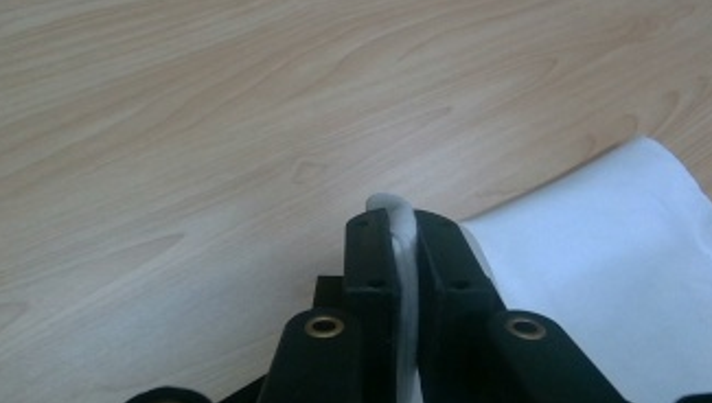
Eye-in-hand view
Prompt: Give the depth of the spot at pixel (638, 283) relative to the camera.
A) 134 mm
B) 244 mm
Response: B

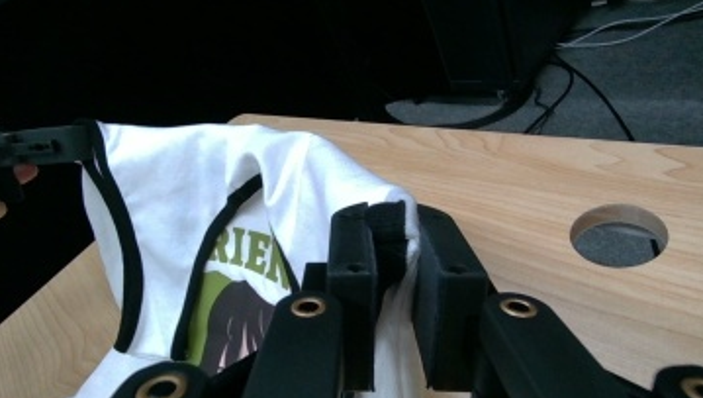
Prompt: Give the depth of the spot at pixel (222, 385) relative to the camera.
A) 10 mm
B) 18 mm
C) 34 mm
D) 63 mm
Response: D

